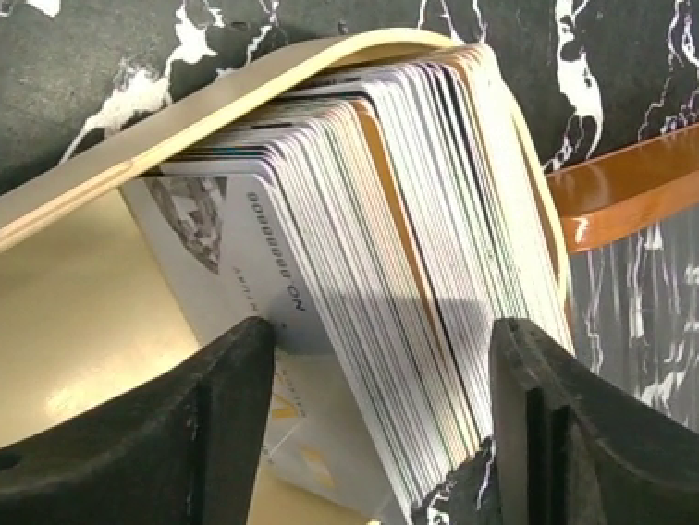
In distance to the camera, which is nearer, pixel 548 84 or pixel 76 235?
pixel 76 235

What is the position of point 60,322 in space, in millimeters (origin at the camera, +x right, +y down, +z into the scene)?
(-65, 13, 170)

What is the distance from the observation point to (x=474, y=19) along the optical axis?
8.17 inches

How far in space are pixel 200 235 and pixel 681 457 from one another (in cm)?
10.7

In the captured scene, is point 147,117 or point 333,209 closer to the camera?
point 333,209

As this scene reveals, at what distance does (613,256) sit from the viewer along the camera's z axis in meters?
0.256

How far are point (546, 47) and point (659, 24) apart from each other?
0.177 feet

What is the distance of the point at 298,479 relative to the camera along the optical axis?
18.3 cm

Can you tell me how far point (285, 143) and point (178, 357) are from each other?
8.0 cm

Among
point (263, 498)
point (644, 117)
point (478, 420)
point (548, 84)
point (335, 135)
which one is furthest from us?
point (644, 117)

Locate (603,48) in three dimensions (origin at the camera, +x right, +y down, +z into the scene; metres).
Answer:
(0.085, -0.071, 0.234)

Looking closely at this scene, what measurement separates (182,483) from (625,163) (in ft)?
0.620

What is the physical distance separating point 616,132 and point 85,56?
0.171 meters

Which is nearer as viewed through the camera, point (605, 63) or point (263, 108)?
point (263, 108)

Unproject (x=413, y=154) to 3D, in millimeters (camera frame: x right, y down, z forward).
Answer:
(12, -21, 138)

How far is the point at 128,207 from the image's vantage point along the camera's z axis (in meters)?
0.171

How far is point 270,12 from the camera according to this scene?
17.9 cm

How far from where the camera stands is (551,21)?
0.221 metres

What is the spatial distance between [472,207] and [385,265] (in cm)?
2.3

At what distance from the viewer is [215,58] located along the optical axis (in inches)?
6.92

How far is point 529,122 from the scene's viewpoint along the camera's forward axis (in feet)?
0.739

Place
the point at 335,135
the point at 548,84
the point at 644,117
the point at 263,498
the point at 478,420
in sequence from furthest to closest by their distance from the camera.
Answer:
the point at 644,117 > the point at 548,84 > the point at 263,498 > the point at 478,420 > the point at 335,135

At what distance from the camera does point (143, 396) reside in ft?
0.342
